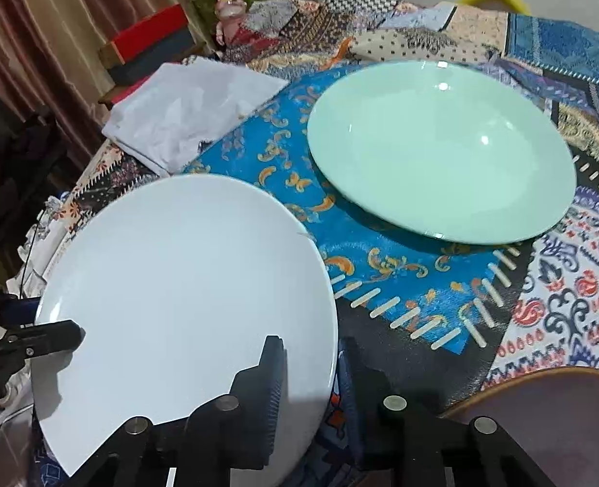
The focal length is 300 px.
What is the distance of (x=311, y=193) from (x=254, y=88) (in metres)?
0.410

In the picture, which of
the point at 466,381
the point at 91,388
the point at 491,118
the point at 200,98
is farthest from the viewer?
the point at 200,98

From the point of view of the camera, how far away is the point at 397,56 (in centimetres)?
38.9

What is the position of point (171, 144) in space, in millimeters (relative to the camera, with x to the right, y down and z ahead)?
(-247, -198, 524)

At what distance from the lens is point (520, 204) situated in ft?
0.429

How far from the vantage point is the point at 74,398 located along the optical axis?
127 millimetres

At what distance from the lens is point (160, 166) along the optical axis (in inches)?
20.36

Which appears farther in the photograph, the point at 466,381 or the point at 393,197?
the point at 393,197

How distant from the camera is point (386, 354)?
11.3 centimetres

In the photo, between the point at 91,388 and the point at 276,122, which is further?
the point at 276,122

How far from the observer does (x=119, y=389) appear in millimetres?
132

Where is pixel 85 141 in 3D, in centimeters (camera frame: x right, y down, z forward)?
(-106.1, -54.0, 115.1)

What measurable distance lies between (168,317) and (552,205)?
0.223m

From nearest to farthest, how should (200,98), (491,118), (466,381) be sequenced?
(466,381) → (491,118) → (200,98)

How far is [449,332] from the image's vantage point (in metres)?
0.108

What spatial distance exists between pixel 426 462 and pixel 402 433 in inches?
0.47

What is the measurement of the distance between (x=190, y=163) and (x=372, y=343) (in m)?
0.174

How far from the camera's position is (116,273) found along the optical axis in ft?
0.537

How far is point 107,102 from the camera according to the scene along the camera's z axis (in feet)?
2.415

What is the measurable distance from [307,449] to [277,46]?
835 millimetres

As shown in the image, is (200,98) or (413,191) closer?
(413,191)

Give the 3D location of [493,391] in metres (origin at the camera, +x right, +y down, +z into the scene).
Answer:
(0.064, 0.047, 0.075)
